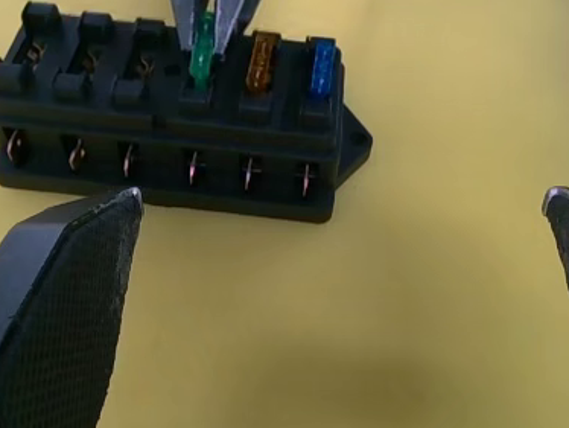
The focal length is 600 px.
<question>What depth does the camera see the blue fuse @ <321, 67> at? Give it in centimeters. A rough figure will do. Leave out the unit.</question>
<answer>15</answer>
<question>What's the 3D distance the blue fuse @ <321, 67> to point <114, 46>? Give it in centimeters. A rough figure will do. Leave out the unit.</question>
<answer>6</answer>
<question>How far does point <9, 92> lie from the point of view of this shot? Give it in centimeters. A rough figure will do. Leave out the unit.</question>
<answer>15</answer>
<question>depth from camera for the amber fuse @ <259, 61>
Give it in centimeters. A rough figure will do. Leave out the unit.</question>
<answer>15</answer>
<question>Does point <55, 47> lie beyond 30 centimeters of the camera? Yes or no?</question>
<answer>no</answer>
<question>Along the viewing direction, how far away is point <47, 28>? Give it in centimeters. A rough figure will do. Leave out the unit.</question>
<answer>16</answer>
